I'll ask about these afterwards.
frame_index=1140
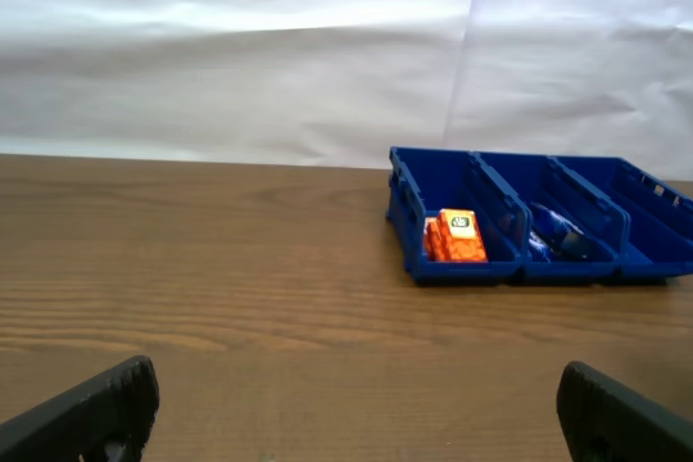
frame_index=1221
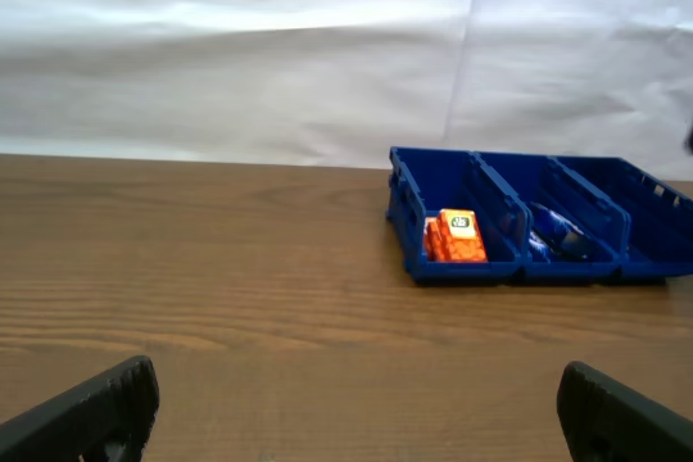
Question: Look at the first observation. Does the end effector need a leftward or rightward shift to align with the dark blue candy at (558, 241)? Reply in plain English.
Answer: The answer is right.

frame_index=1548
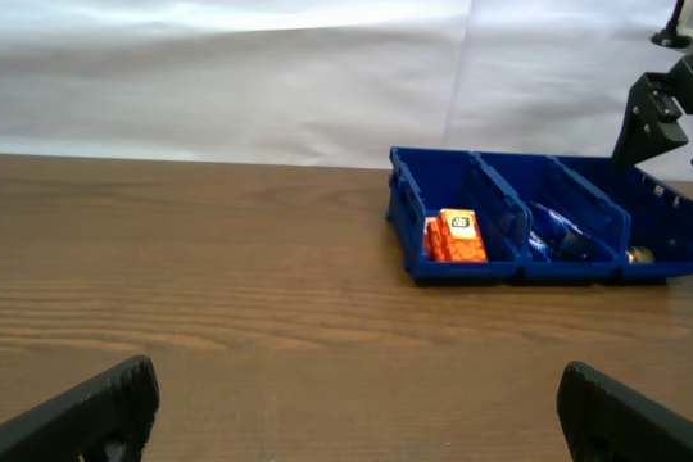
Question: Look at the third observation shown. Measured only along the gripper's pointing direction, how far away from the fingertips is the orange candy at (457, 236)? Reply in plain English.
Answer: 28.8 centimetres in the pointing direction.

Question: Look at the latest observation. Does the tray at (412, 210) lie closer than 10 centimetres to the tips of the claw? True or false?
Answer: False

